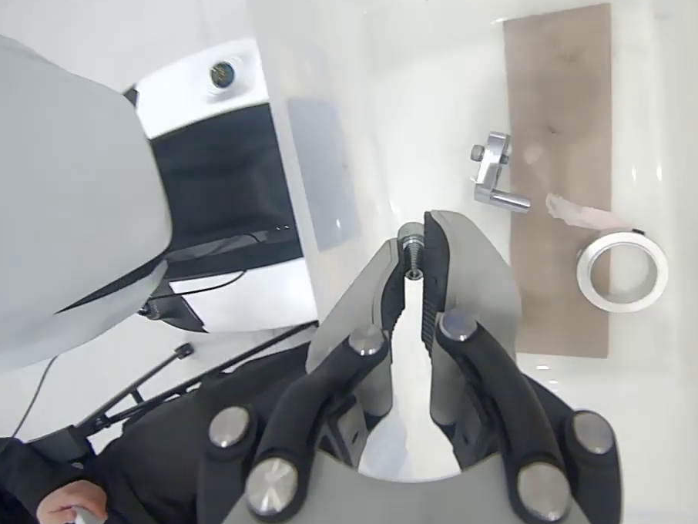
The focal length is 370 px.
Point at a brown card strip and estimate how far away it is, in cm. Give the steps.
Location: (561, 78)
Endpoints: (556, 12), (568, 355)
Size in the image = sqrt((568 - 556)^2 + (355 - 12)^2) = 343 px
Actual size ≈ 21.3 cm
Distance from the camera = focal length * actual size / size in the image = 370 * 21.3 / 343 = 23.0 cm
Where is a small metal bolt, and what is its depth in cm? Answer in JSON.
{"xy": [411, 242], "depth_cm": 12.5}
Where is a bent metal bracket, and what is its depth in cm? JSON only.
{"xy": [494, 180], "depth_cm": 22.4}
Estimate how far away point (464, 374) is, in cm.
8.4
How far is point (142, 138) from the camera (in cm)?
28.3
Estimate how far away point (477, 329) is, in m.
0.088
